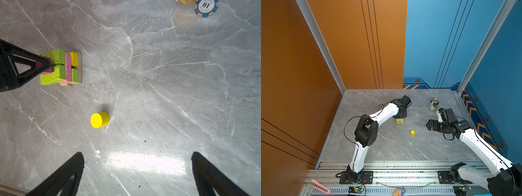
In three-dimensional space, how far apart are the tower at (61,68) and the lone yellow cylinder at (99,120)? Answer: Approx. 0.136 meters.
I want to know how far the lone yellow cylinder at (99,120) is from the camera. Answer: Approx. 0.240 meters.
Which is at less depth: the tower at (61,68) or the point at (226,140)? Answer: The point at (226,140).
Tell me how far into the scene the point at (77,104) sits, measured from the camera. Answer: Approx. 0.300 meters.
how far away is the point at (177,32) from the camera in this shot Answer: Approx. 0.217 meters.
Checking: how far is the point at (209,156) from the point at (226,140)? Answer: Approx. 0.038 meters.
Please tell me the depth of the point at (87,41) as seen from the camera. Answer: Approx. 0.297 meters.
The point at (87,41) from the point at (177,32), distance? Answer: Approx. 0.226 meters.
